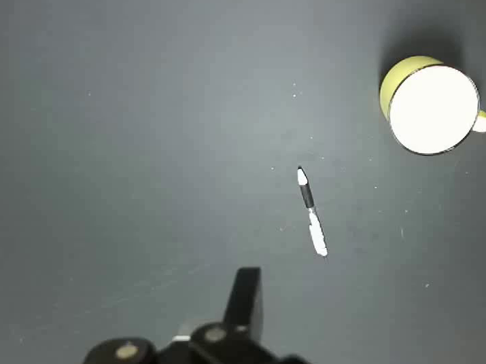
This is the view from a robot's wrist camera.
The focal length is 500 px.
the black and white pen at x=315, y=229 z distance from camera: 26.7 inches.
